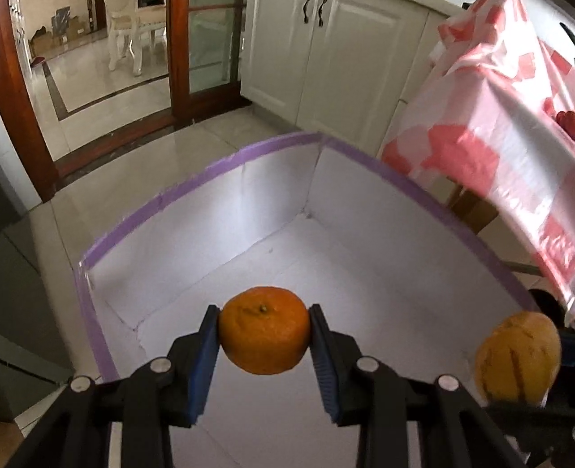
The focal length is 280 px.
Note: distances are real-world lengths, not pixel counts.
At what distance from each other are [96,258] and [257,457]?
0.19 meters

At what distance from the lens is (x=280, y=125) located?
1262 millimetres

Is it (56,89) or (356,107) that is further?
(56,89)

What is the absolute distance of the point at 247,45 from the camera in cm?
103.8

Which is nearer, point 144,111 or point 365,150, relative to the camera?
point 365,150

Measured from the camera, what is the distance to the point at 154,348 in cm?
20.1

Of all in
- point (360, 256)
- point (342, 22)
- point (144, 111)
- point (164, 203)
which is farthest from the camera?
point (144, 111)

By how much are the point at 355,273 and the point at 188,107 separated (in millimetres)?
1278

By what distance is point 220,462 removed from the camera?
0.14 m

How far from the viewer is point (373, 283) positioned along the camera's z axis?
0.927ft

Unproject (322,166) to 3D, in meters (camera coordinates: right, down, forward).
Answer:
(0.036, -0.068, 0.271)

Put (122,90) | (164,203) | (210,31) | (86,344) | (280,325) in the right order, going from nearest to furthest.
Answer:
(280,325) < (164,203) < (86,344) < (210,31) < (122,90)

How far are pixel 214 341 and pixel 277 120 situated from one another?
1314 millimetres

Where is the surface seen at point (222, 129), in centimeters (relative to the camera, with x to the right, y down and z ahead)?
(-30.6, -51.3, 124.3)

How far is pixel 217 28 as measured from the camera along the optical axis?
1.03 meters

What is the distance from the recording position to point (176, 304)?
0.23 m

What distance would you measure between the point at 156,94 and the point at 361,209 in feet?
5.35

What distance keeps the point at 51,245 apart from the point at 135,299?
89.5cm

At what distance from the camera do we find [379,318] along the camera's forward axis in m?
0.26

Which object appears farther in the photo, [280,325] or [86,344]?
[86,344]

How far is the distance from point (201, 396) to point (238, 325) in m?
0.03

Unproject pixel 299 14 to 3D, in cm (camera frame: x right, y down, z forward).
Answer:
(6.4, -80.5, 77.1)

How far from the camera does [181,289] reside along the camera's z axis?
227 millimetres
